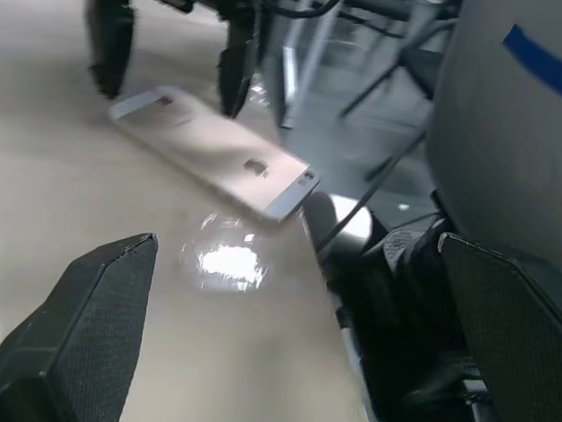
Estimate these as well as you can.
Which is nearer in depth, the point at x=70, y=223 or the point at x=139, y=110? Reply in plain English. The point at x=70, y=223 is closest.
What distance is the phone at x=210, y=152 from the camera at (cm)? A rough figure will do. Reply in plain English. Close to 23 cm.
Depth to the point at x=33, y=324, please. In cm, please. A rough figure will do. Reply in plain English. I'd estimate 6 cm.
Along the viewing direction, how far away is the point at x=85, y=399 (cm)? A rough figure will do. Reply in plain English. 6 cm, roughly.
Say which is more distant from the camera: the point at x=316, y=177 or the point at x=252, y=234. Reply in plain English. The point at x=316, y=177 is further away.
